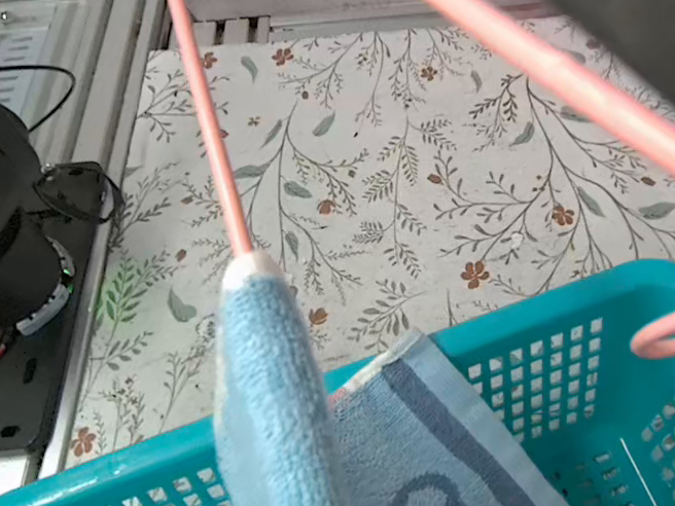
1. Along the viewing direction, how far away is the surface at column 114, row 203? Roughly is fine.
About 20 in.
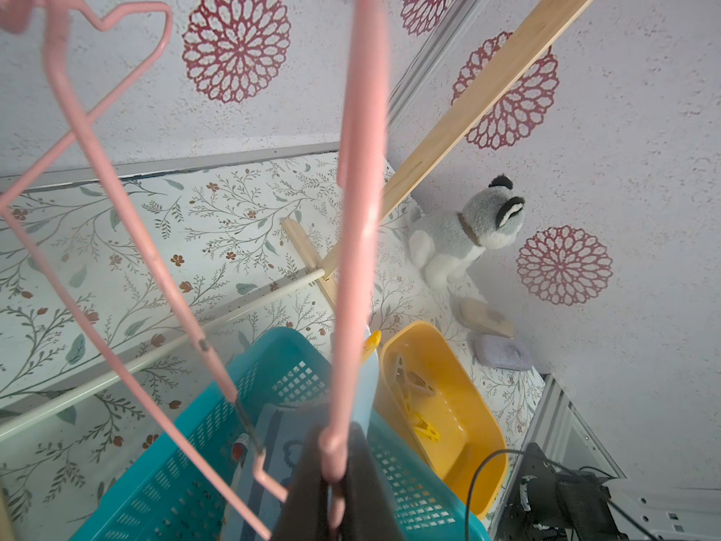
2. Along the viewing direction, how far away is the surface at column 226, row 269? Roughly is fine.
About 17 in.
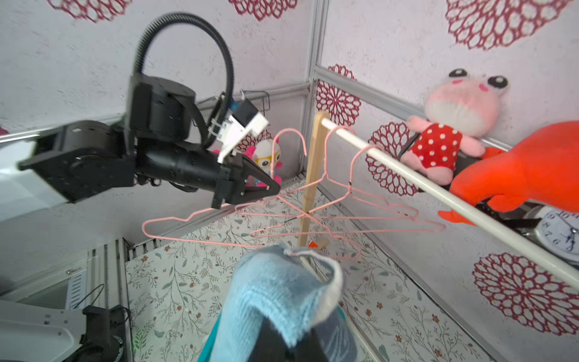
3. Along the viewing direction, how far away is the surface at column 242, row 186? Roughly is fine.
About 12 in.
